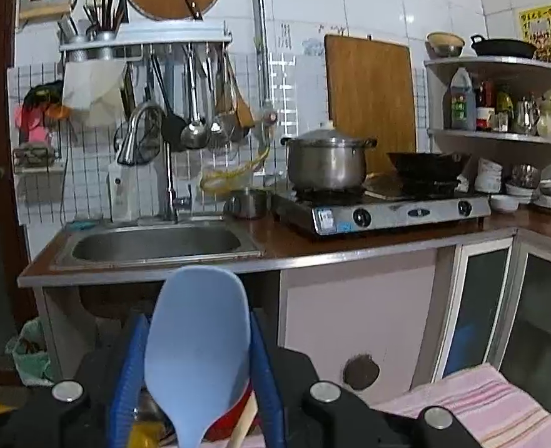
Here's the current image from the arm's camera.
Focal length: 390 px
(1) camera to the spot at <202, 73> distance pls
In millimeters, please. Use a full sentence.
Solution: In this image, the depth of the spot at <202, 73> is roughly 1247 mm.
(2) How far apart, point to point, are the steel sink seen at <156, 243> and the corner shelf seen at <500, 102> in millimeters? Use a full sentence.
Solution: The estimated distance from the corner shelf seen at <500, 102> to the steel sink seen at <156, 243> is 1624 mm.
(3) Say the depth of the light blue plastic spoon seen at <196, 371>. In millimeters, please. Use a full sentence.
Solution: The light blue plastic spoon seen at <196, 371> has a depth from the camera of 103 mm.
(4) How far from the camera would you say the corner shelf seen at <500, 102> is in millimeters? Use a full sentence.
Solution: From where the picture was taken, the corner shelf seen at <500, 102> is about 1537 mm away.
